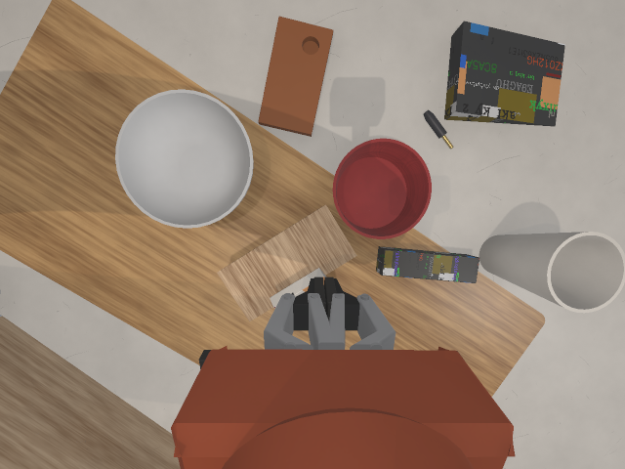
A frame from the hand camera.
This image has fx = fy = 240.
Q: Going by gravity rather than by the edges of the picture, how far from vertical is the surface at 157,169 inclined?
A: 52 deg
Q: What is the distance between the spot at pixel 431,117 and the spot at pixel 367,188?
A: 4 inches
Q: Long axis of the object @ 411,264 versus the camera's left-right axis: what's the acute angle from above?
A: 5 deg
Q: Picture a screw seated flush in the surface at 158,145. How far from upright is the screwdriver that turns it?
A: 41 deg
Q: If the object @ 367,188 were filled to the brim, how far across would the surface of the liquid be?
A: 4 inches
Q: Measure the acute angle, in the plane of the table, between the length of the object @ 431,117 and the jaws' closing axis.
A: 50 deg
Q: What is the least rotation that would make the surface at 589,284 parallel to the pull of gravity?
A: 7 deg
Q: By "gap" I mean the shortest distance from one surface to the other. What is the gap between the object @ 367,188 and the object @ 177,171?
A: 3 inches
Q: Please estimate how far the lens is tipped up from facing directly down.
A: 5 deg
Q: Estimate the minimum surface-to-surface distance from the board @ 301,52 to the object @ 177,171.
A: 1 inch
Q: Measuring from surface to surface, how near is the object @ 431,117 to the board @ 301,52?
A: 5 inches
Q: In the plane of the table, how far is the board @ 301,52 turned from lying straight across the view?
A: 78 deg
